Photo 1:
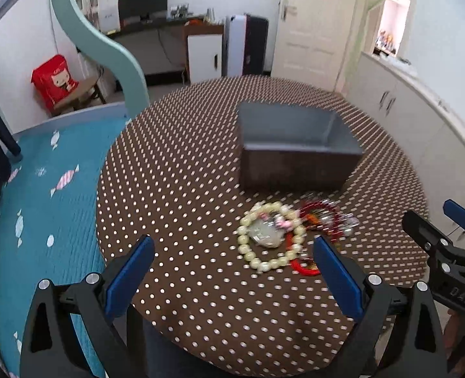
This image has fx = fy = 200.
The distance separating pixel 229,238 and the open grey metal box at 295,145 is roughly 0.115 meters.
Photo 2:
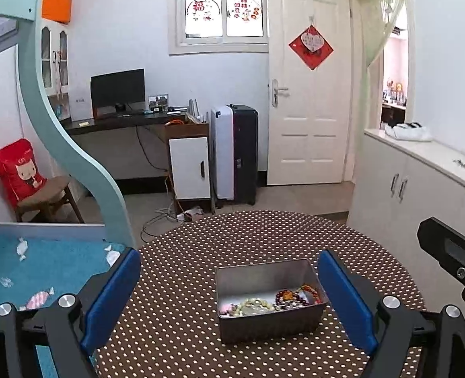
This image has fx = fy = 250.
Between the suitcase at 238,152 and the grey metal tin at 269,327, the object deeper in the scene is the suitcase.
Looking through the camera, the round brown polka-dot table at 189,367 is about 0.255 meters away.
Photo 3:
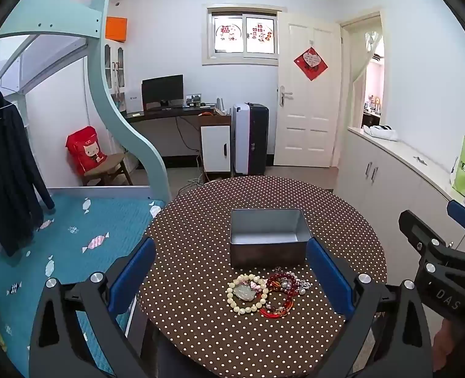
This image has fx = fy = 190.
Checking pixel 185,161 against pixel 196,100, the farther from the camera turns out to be pixel 185,161.
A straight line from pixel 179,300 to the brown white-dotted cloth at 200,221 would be 0.209 meters long.
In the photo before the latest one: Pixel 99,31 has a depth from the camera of 1.663 meters.
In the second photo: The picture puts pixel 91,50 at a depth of 1.727 meters.
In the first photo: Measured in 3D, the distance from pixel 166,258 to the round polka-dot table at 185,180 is 0.099 meters.
